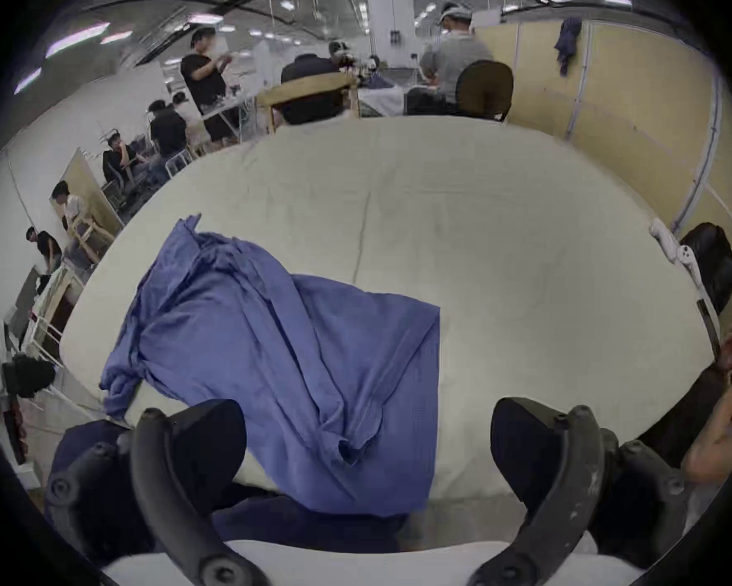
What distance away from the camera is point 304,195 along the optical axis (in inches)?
16.74

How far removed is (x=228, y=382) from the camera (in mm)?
213

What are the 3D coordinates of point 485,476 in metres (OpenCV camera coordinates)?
(0.100, 0.157, 0.141)

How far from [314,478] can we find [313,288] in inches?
8.02

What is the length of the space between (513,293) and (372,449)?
0.226 meters

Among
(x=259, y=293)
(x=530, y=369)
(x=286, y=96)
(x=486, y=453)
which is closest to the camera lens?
(x=486, y=453)

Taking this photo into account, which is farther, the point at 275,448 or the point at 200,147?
the point at 200,147

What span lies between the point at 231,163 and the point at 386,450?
934mm

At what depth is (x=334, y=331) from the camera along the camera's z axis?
24.0 centimetres

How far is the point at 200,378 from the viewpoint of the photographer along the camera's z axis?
216mm

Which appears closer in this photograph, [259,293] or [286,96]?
[259,293]

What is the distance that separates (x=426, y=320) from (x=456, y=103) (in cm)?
148.7

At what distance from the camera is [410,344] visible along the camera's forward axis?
224 millimetres

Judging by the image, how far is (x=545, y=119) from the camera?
3.575 ft

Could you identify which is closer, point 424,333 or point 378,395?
point 378,395

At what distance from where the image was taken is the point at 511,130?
26.81 inches

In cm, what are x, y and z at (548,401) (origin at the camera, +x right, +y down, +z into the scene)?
(17.6, 10.6, 16.5)

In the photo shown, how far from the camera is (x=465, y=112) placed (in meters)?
1.058

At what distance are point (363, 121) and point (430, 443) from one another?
103.9 centimetres

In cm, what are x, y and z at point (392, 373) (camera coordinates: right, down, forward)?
(2.5, 7.5, 20.9)

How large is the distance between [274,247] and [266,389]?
21.4cm

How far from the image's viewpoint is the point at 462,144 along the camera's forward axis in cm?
54.5

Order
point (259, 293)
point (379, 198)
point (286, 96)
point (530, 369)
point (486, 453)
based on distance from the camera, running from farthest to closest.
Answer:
point (286, 96)
point (379, 198)
point (259, 293)
point (530, 369)
point (486, 453)
